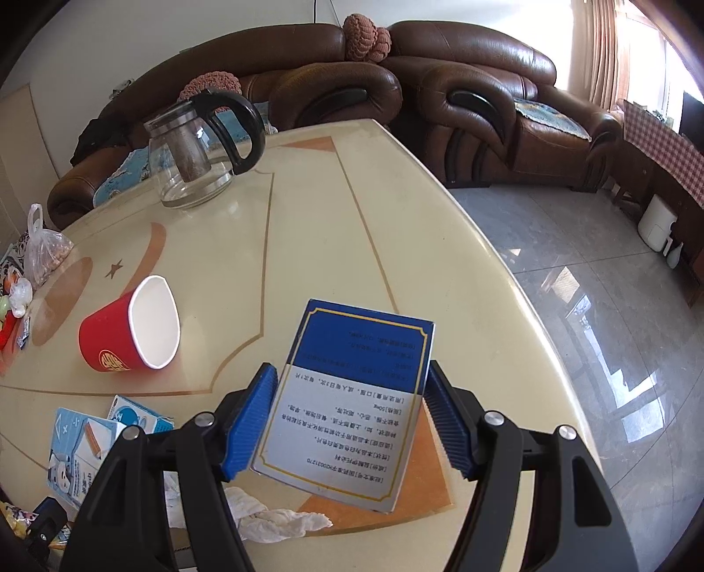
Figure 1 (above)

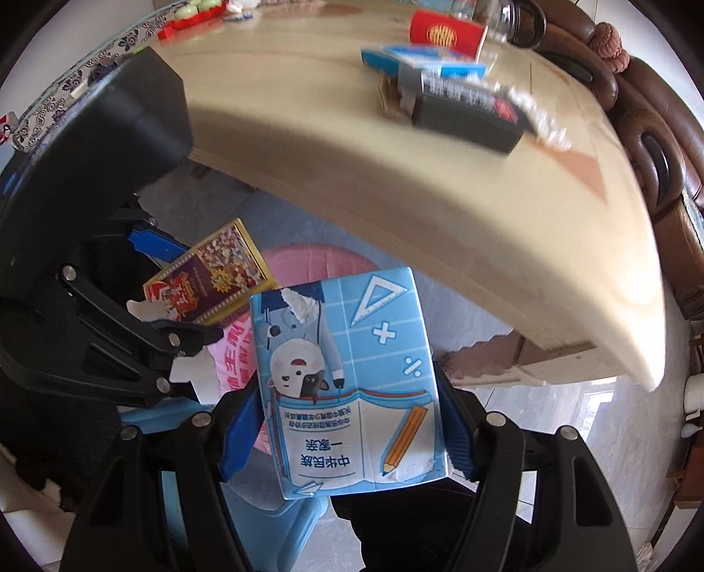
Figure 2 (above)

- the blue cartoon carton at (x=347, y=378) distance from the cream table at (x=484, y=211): 125 mm
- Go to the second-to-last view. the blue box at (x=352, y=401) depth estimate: 101 mm
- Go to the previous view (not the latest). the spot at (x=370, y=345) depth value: 113 mm
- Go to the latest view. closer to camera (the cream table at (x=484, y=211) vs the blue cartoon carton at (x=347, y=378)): the blue cartoon carton
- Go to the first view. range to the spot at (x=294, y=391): 106 mm
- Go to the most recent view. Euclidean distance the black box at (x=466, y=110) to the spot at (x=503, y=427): 175 mm
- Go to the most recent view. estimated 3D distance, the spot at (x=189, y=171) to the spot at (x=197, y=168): 30 mm
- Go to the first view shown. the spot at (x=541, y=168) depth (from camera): 972 mm
